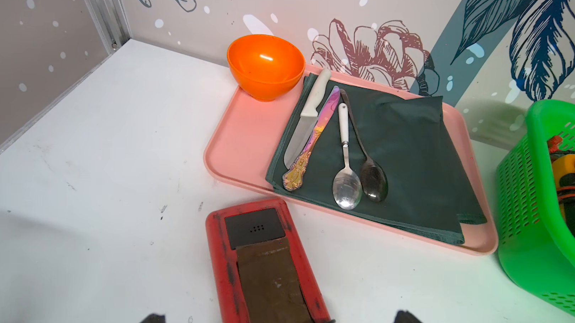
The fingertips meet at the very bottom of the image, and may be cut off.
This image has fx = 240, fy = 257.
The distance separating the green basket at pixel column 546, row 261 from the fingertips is 301 mm.
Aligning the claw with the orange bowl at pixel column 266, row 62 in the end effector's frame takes 21 mm left and 82 mm up.
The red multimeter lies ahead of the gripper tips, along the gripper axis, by 127 mm.
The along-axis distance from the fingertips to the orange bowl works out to 358 mm.
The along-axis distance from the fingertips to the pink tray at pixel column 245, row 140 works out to 263 mm.
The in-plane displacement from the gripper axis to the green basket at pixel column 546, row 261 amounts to 265 mm right and 81 mm down.
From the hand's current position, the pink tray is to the left.
